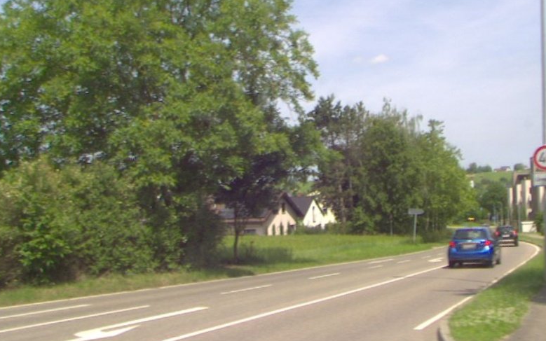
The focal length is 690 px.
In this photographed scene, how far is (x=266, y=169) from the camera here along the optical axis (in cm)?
2636

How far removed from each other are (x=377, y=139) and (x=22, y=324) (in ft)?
201

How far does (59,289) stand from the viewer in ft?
54.4

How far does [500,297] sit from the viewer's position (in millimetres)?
12451

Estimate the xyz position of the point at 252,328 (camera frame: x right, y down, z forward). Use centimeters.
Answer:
(-32, 237, 1057)

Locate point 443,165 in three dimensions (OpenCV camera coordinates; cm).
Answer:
(1794, -47, 7289)

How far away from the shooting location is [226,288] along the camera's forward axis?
1828 cm

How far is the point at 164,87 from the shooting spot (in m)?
24.3

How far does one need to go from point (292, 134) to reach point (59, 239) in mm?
13112

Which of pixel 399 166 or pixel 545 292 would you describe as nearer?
pixel 545 292

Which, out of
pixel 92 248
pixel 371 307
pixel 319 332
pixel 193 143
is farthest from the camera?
pixel 193 143

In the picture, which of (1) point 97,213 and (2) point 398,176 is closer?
(1) point 97,213

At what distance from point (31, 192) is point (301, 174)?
48.0 ft

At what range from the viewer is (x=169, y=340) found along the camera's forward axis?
9392mm

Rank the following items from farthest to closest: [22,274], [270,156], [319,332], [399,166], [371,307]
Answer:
1. [399,166]
2. [270,156]
3. [22,274]
4. [371,307]
5. [319,332]

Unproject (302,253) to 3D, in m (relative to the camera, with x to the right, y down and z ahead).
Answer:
(1.47, 4.10, 34.75)

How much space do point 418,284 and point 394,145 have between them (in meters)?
49.1

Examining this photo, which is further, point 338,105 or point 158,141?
point 338,105

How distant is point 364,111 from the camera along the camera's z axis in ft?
248

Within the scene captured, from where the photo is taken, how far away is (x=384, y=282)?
20.0 meters

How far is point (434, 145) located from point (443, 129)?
1.94 meters

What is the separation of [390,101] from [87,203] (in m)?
55.7

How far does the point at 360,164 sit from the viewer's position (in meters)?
75.4
